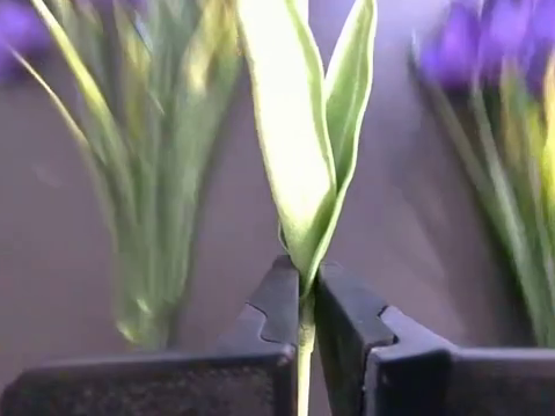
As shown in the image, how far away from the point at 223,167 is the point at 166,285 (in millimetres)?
52

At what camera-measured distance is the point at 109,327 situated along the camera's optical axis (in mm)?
140

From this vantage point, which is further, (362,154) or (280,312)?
(362,154)

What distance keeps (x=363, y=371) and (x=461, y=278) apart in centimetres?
10.0

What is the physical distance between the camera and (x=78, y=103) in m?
0.16

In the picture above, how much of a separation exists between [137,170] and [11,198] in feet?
0.18

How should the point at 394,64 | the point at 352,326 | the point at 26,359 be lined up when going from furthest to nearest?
the point at 394,64 > the point at 26,359 > the point at 352,326

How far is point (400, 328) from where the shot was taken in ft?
0.22

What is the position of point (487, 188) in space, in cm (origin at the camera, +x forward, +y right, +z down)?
(15.0, 8.4, -0.8)

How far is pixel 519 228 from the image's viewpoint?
14.4 cm

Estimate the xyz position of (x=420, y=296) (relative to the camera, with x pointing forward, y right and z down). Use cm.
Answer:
(14.3, 5.4, 3.3)

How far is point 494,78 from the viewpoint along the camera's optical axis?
155 millimetres

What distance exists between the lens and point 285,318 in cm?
6.9

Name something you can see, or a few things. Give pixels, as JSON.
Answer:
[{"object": "slim leaves", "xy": [306, 128]}]

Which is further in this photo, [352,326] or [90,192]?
[90,192]

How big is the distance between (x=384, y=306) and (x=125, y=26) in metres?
0.17

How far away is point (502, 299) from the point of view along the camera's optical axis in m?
0.14

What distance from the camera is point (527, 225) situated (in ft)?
0.47
